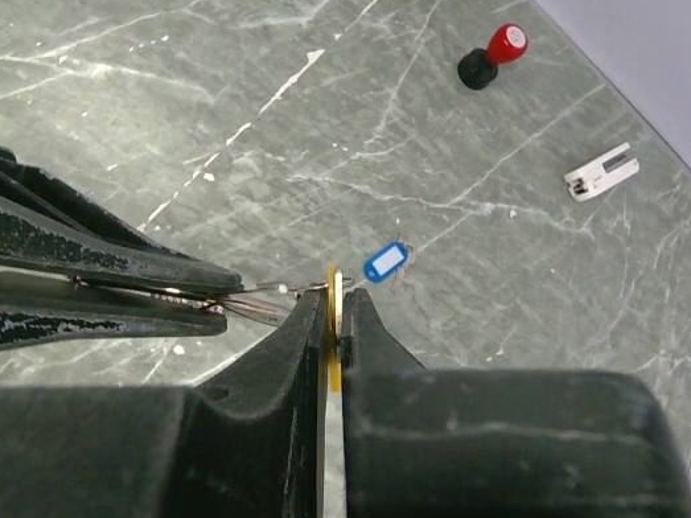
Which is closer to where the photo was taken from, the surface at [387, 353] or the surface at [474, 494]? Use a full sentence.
Checking the surface at [387, 353] against the surface at [474, 494], the one with less depth is the surface at [474, 494].
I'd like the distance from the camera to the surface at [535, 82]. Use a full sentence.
In this image, the depth of the surface at [535, 82] is roughly 59.9 cm.
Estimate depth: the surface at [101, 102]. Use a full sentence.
Along the camera's viewing axis, the surface at [101, 102] is 41.3 cm out.
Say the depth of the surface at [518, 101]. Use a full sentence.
The camera sees the surface at [518, 101] at a depth of 58.2 cm.
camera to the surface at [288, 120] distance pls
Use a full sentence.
Relative to the camera, the surface at [288, 120] sits at a depth of 47.1 cm.
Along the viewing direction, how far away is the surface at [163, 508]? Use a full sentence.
From the viewpoint of this photo, the surface at [163, 508] is 3.3 cm away.
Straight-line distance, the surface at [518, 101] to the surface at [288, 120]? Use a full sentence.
The straight-line distance between the surface at [518, 101] and the surface at [288, 120] is 28.0 cm.
